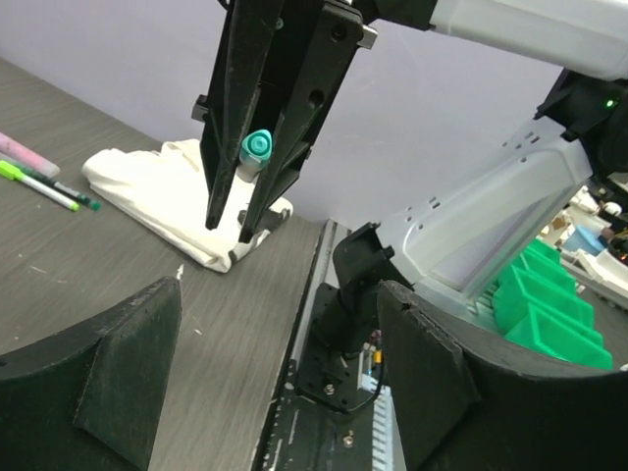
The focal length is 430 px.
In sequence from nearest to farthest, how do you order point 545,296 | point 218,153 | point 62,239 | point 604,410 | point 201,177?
1. point 604,410
2. point 218,153
3. point 62,239
4. point 201,177
5. point 545,296

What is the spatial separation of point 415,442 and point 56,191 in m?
0.523

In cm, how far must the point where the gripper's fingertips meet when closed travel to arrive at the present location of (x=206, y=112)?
14.9

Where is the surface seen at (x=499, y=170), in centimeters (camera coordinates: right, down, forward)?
(17.2, -6.1, 40.6)

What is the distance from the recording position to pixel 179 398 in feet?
1.209

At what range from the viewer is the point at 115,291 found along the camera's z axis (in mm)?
426

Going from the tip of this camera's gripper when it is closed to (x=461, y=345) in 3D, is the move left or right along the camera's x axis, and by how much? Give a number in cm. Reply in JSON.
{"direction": "right", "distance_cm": 4.3}

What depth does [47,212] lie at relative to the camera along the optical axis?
46.5cm

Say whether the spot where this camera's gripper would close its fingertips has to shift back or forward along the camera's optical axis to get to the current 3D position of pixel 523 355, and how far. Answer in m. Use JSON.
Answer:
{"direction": "back", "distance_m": 0.065}

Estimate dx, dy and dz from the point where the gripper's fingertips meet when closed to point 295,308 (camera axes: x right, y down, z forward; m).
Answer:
(-0.012, 0.076, 0.399)

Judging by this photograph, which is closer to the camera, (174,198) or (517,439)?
(517,439)

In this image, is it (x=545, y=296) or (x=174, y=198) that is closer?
(x=174, y=198)

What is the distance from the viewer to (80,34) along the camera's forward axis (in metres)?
0.689

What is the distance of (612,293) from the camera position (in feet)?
3.945

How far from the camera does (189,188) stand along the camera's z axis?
597mm

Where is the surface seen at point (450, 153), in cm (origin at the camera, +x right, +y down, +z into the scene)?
(22.2, -13.4, 70.9)

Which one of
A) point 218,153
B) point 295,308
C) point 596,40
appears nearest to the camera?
point 218,153

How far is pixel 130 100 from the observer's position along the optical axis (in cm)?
73.0

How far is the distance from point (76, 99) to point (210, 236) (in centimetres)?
40.0

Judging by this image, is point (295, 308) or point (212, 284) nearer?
point (212, 284)

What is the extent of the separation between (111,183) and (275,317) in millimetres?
271

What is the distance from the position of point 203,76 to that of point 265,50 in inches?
21.50

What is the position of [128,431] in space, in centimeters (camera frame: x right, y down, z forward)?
(-4.4, 4.7, 9.7)

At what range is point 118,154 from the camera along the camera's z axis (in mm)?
559

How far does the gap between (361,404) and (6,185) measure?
1.553 feet

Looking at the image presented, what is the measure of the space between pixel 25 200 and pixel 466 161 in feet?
2.089

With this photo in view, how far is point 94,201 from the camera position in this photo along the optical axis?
1.667 ft
